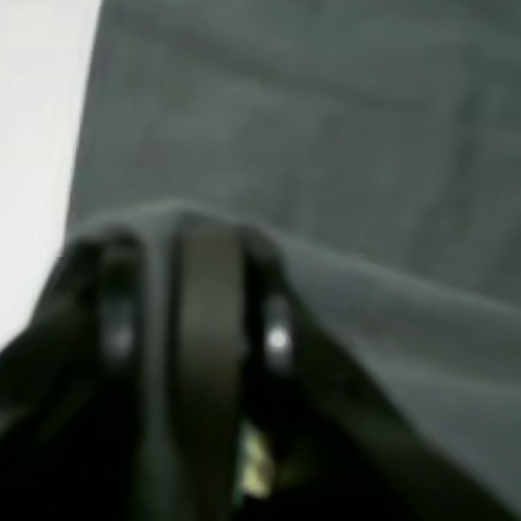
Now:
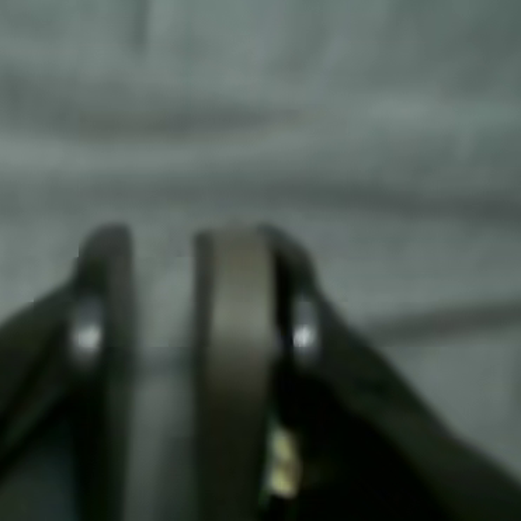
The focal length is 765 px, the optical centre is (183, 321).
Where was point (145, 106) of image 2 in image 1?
hidden
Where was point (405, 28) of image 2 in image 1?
[500, 284]
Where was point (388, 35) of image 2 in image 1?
[485, 289]
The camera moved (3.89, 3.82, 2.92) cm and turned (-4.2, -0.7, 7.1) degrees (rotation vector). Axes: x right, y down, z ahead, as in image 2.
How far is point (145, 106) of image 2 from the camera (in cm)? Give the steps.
Match in image 1: hidden, so can't triangulate
Estimated depth ≈ 19.0 cm
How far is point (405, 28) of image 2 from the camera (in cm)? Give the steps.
Match in image 1: (500, 284)
Lens distortion: small
With the camera's turn undone = (500, 284) rotated by (4.2, 0.7, -7.1) degrees = (503, 187)
Parallax in y = 187 - 28 = 159 px
Pixels from centre = 187 - 321 = -134 px
Depth = (focal length × move down - pixels from centre × move ahead) / parallax = (765 × 3.82 - (-134) × 2.92) / 159 = (2922.3 - (-391.28)) / 159 = 3313.58 / 159 = 20.8 cm
